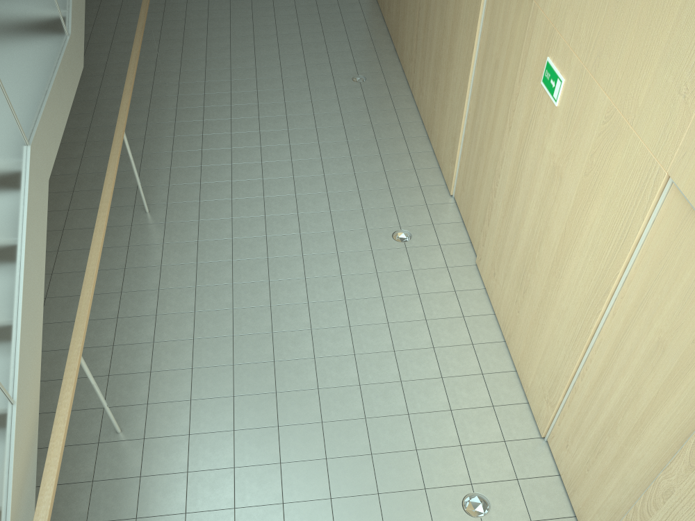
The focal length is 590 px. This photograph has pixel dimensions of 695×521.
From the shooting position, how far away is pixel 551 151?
4.04 m

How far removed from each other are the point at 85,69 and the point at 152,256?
13.4 ft

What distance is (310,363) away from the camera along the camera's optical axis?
4.65 meters

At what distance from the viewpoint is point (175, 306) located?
5.17m

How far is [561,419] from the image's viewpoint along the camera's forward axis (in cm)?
384

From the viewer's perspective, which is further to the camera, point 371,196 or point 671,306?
point 371,196

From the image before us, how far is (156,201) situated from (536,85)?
12.5 feet

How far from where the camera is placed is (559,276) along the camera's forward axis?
3.87 metres

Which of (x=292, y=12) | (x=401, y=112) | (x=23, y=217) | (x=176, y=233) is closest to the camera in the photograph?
(x=23, y=217)

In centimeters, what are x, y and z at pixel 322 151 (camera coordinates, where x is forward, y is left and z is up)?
(711, 27, 113)

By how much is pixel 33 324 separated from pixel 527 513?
3.22 m

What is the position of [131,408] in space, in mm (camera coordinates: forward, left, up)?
(4291, 1622, -1074)

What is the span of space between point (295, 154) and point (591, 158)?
4063mm

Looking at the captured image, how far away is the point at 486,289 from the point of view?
17.5 ft

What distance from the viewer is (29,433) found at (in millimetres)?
2984

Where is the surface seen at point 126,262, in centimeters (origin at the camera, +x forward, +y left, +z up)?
(562, 203, -3)

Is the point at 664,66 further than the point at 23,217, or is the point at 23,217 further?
the point at 23,217

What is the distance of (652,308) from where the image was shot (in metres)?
2.91

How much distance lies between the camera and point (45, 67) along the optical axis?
173 inches

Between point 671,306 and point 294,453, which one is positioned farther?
point 294,453

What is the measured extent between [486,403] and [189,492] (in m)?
2.26

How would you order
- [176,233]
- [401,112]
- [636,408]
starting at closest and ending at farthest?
[636,408], [176,233], [401,112]

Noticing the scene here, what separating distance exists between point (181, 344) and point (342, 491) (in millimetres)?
1906
